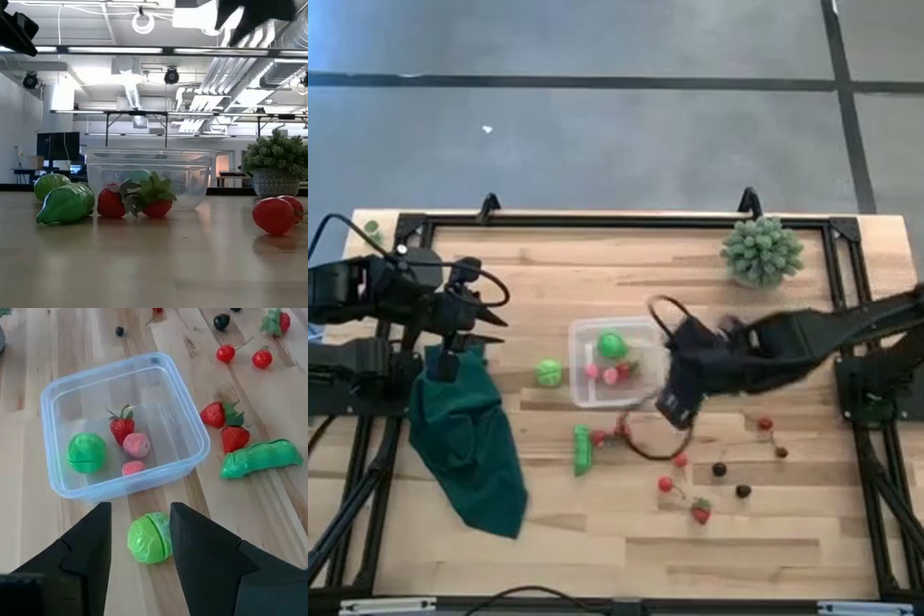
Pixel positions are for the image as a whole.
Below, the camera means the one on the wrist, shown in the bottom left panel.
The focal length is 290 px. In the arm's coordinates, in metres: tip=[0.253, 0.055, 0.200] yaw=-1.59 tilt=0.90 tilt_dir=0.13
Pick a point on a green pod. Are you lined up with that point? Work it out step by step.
Green pod: at (259, 457)
Where the gripper would land if lowered straight down: (170, 595)
Error right in the image ≈ 0.111 m
Error up in the image ≈ 0.136 m
Image right, in the arm's axes = (cos(yaw), sin(yaw)) = (cos(-1.59), sin(-1.59)) = (-0.019, -1.000)
Image up, in the arm's axes = (-sin(yaw), cos(yaw)) = (1.000, -0.019)
Move = error right × image right + error up × image up = 0.111 × (-0.019, -1.000) + 0.136 × (1.000, -0.019) = (0.134, -0.114) m
Goal = tip + move = (0.253, 0.055) + (0.134, -0.114) = (0.387, -0.059) m
Distance to move = √(0.134² + (-0.114)²) = 0.176 m
Lined up (within 0.02 m)? 0.176 ≥ 0.02, so no
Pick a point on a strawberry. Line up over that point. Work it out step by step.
Strawberry: at (121, 425)
Where the gripper would land if lowered straight down: (170, 595)
Error right in the image ≈ -0.043 m
Error up in the image ≈ 0.189 m
Image right, in the arm's axes = (cos(yaw), sin(yaw)) = (cos(-1.59), sin(-1.59)) = (-0.019, -1.000)
Image up, in the arm's axes = (-sin(yaw), cos(yaw)) = (1.000, -0.019)
Move = error right × image right + error up × image up = -0.043 × (-0.019, -1.000) + 0.189 × (1.000, -0.019) = (0.190, 0.039) m
Goal = tip + move = (0.253, 0.055) + (0.190, 0.039) = (0.443, 0.094) m
Distance to move = √(0.190² + 0.039²) = 0.194 m
Lined up to begin with (within 0.02 m)? 0.194 ≥ 0.02, so no
